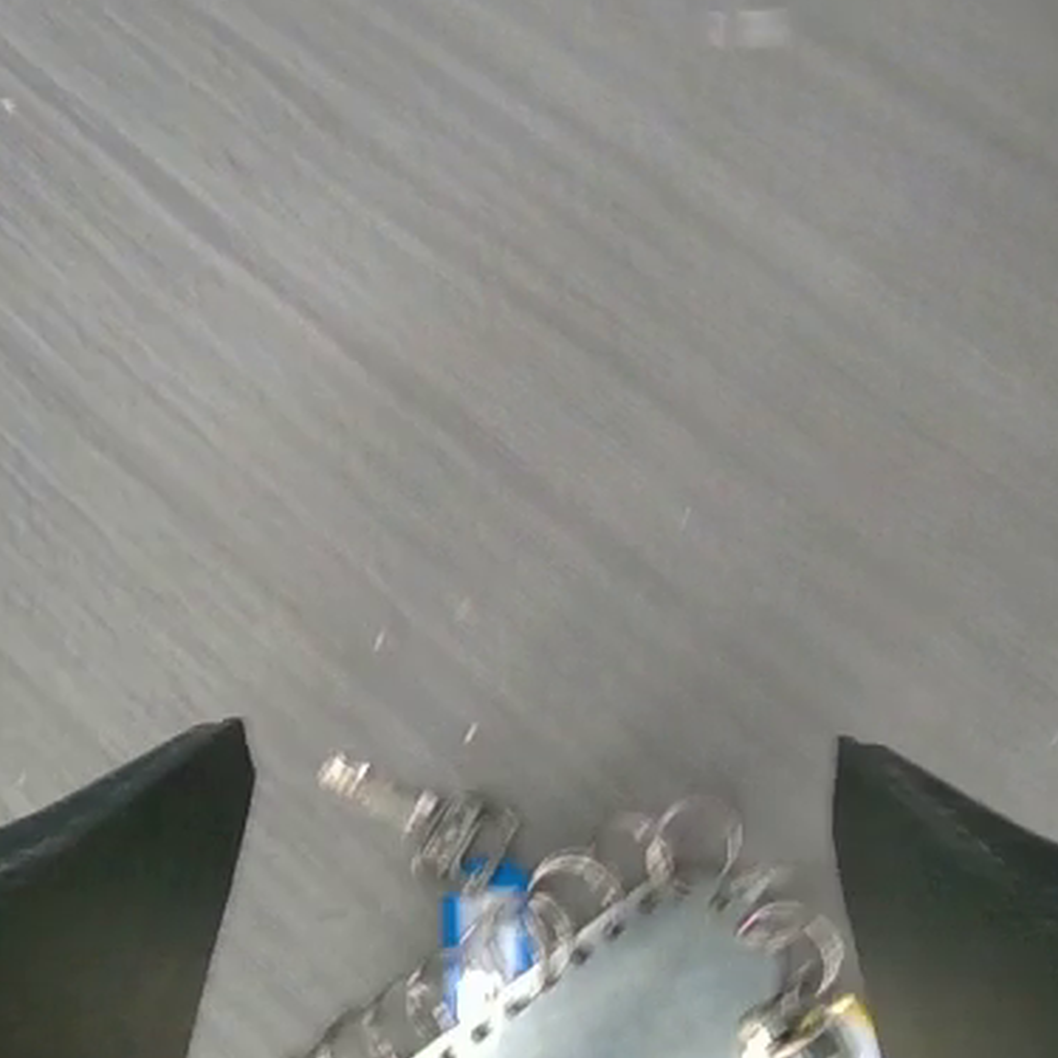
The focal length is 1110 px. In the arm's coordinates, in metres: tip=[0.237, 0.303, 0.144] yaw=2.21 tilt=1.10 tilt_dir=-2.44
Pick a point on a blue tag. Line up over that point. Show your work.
Blue tag: at (478, 969)
Where the gripper would land: (603, 816)
Offset right in the picture ≈ -0.030 m
Offset up in the picture ≈ -0.037 m
Picture right, in the arm's axes = (cos(yaw), sin(yaw)) = (cos(2.21), sin(2.21)) = (-0.597, 0.803)
Picture up, in the arm's axes = (-sin(yaw), cos(yaw)) = (-0.803, -0.597)
Move = offset right × picture right + offset up × picture up = -0.030 × (-0.597, 0.803) + (-0.037) × (-0.803, -0.597) = (0.048, -0.002) m
New position = tip + move = (0.237, 0.303) + (0.048, -0.002) = (0.285, 0.301) m
Distance to move = √(0.048² + (-0.002)²) = 0.048 m
Lined up already (within 0.02 m)? 0.048 ≥ 0.02, so no
